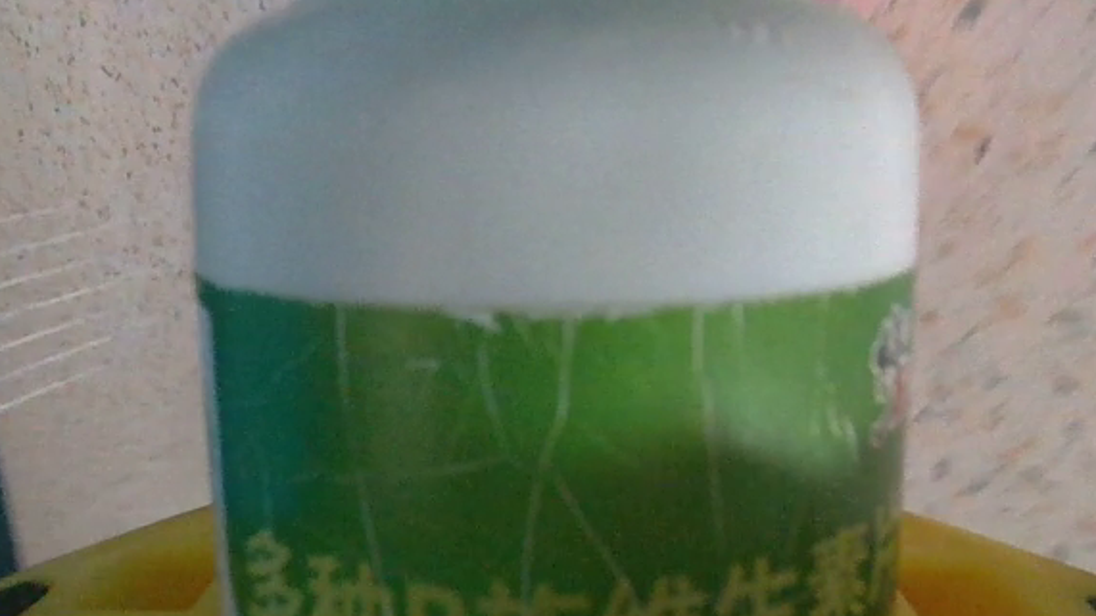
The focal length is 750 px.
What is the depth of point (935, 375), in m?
0.123
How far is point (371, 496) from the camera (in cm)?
4.2
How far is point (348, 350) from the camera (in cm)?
4.1
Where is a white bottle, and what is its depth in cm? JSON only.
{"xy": [557, 189], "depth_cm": 3.9}
